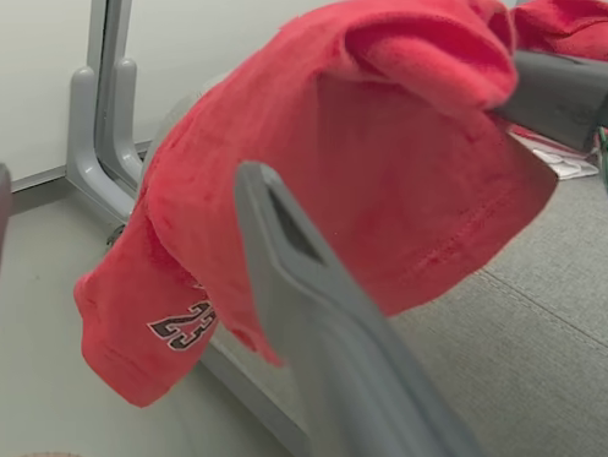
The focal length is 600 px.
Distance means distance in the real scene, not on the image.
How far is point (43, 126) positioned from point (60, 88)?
6.2cm

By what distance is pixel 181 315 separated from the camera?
23.9 centimetres

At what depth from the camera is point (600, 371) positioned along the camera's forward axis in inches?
16.60

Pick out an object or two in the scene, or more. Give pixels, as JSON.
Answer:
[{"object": "hanging garment", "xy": [337, 143]}]

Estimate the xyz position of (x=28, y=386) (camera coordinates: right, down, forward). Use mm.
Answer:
(-308, 185, 657)

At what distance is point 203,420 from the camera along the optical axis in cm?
70.2

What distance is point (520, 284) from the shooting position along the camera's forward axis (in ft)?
1.47

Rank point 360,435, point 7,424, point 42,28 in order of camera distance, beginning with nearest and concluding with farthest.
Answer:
1. point 360,435
2. point 7,424
3. point 42,28

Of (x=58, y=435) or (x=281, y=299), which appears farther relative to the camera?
(x=58, y=435)

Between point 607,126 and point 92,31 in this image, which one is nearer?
point 607,126

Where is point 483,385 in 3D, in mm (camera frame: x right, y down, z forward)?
(113, 100, 450)

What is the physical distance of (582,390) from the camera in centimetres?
42.3

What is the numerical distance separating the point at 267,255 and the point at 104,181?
84.9cm

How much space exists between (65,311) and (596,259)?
583mm

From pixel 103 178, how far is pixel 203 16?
31.6 centimetres

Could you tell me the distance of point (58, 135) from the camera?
83.7 centimetres

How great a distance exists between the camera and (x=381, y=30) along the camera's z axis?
5.11 inches

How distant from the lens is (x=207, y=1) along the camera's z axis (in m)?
0.93
